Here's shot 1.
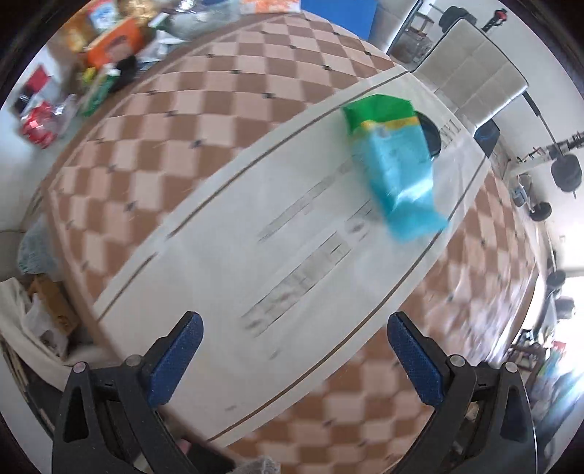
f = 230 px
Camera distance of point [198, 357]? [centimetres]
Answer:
23.5 centimetres.
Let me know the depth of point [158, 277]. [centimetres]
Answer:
23.6 centimetres.
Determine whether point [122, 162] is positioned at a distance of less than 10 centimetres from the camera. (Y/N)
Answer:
N.
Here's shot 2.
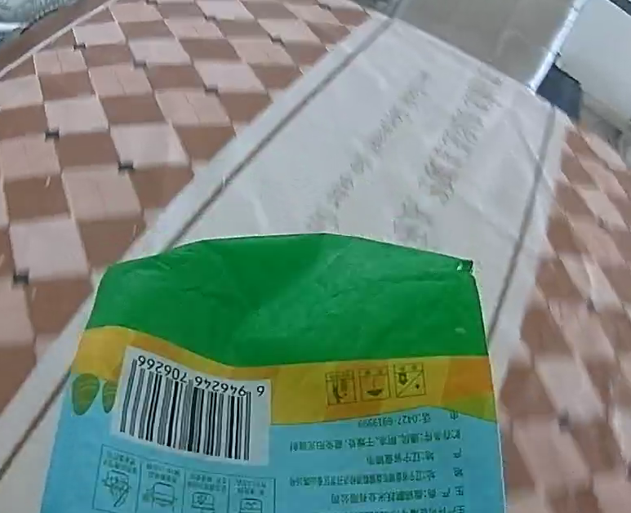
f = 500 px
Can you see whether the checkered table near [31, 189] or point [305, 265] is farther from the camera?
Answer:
The checkered table near [31, 189].
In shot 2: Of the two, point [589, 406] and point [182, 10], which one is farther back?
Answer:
Point [182, 10].
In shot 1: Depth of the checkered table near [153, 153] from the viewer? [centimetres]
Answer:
24.6 centimetres.
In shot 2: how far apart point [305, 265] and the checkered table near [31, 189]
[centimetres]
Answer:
39.2 centimetres.
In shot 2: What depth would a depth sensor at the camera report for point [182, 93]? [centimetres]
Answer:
50.4 centimetres.
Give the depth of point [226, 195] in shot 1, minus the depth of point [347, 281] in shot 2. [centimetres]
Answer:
13.8 centimetres.
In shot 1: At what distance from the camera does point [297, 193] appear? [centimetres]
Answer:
25.9 centimetres.
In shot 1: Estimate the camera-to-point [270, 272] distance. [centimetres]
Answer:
25.0 centimetres.
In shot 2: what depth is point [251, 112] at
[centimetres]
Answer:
50.4 centimetres.
